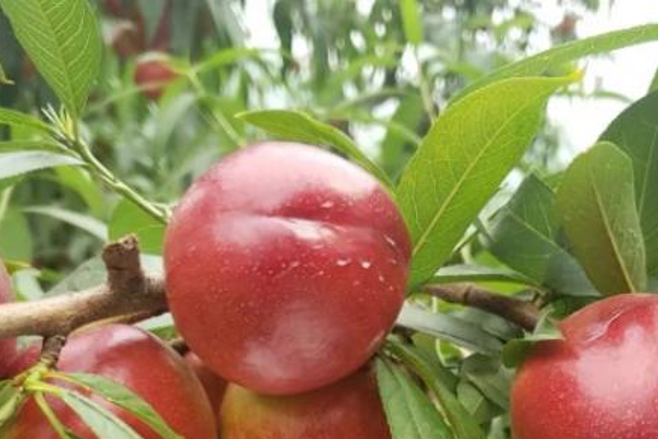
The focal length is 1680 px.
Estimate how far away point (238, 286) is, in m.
0.418
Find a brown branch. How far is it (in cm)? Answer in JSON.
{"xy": [487, 302], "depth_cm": 49.1}
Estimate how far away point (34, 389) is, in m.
0.427
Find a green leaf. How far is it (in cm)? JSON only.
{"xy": [605, 46], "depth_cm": 46.6}
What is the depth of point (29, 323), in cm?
43.5
